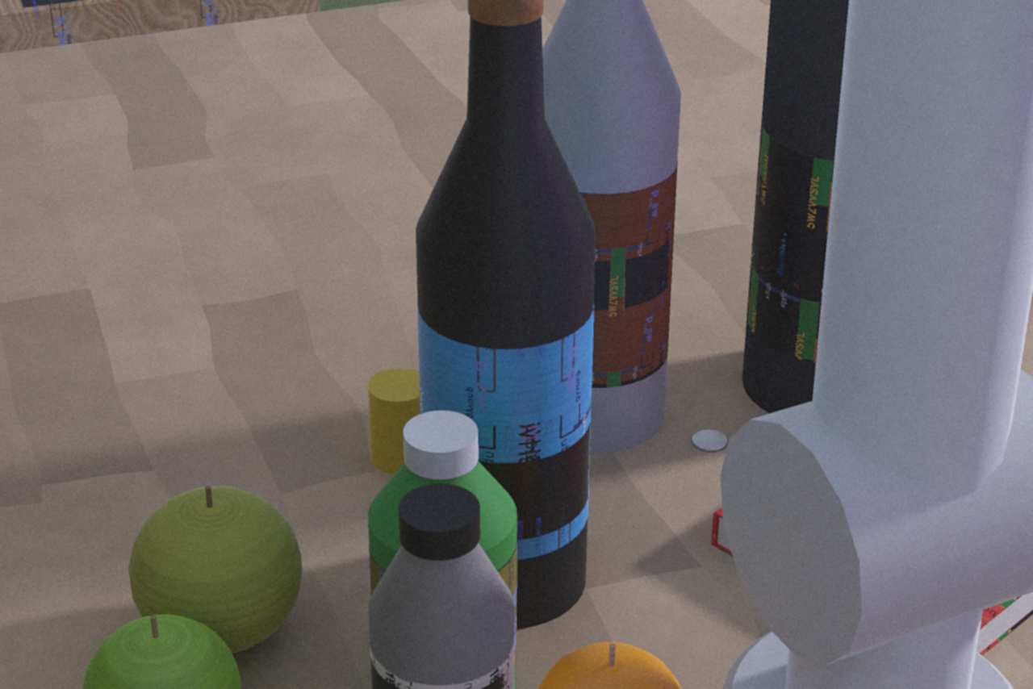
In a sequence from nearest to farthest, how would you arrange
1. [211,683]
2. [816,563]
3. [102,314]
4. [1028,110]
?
[1028,110]
[816,563]
[211,683]
[102,314]

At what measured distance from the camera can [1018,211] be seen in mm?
658

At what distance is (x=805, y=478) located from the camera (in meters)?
0.714

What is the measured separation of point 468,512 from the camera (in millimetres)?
723

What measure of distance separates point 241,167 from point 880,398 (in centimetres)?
69.1

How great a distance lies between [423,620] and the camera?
0.726 m

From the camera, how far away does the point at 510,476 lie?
0.857 m

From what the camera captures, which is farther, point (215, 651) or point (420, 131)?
point (420, 131)

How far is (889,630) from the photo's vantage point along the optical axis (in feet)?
2.355

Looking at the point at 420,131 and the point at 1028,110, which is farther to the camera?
the point at 420,131

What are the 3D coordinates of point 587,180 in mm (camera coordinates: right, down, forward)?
(33, -78, 940)

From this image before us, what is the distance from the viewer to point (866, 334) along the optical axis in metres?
0.687

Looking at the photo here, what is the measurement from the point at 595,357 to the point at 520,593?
0.149m

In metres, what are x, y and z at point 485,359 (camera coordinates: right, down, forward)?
(-0.013, 0.006, 0.827)

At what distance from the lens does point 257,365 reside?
3.583 ft

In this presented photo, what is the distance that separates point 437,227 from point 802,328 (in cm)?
27.1

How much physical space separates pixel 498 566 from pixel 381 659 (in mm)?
83
